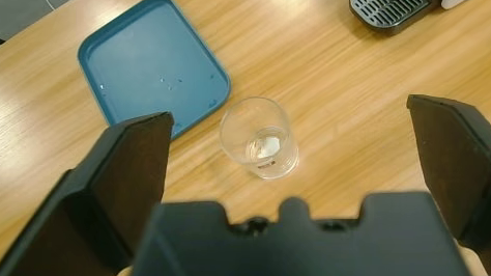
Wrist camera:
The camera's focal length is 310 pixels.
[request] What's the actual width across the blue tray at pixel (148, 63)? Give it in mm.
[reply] 172 mm
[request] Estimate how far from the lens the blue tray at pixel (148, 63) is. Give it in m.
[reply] 0.452 m
